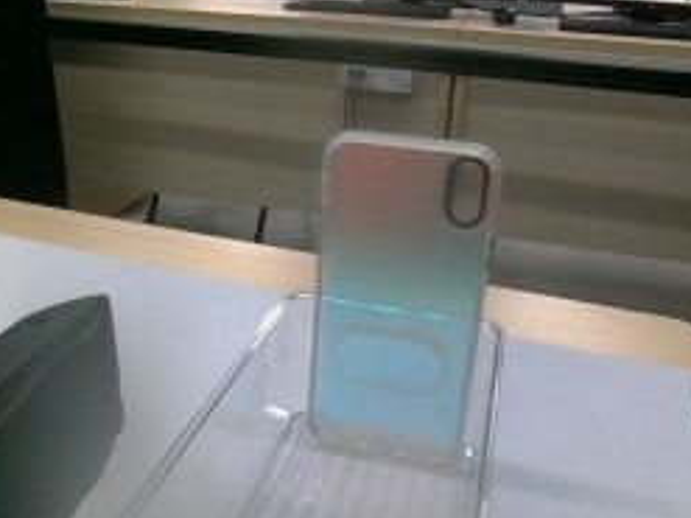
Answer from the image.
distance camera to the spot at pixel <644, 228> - 1.44 metres
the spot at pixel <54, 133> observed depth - 1.34 metres
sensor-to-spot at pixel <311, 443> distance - 0.30 metres
